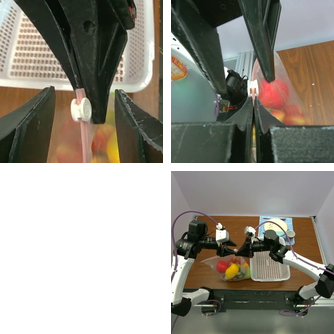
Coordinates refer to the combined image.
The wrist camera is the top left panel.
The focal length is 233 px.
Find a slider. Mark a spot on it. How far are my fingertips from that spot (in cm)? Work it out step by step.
Where the fingertips would meet: at (83, 93), depth ≈ 14.8 cm
Slider: at (79, 110), depth ≈ 15.3 cm
Ahead = object depth - fingertip depth = 15.3 - 14.8 = 0.5 cm
Right of the fingertips ≈ -0.3 cm
Down from the fingertips ≈ 1.2 cm
Straight-line distance = √(ahead² + right² + down²) = √(0.5² + (-0.3)² + 1.2²) = 1.3 cm
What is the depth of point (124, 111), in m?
0.105
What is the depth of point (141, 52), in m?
0.451
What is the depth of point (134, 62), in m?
0.479
